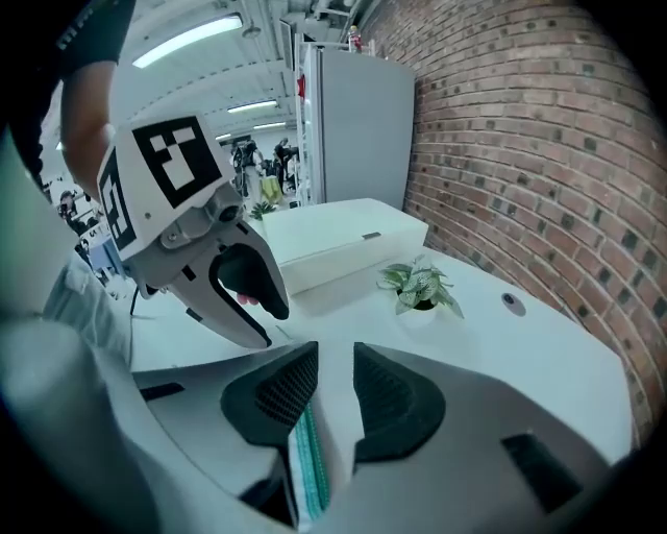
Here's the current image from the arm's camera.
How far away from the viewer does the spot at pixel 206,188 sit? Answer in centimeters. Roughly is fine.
approximately 8 cm
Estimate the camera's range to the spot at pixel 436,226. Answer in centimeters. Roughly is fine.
approximately 78 cm
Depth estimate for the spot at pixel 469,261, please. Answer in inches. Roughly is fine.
approximately 24 in
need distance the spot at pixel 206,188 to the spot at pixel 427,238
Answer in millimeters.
approximately 1027 mm
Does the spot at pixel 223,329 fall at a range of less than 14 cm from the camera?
yes
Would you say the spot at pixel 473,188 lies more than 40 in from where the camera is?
no
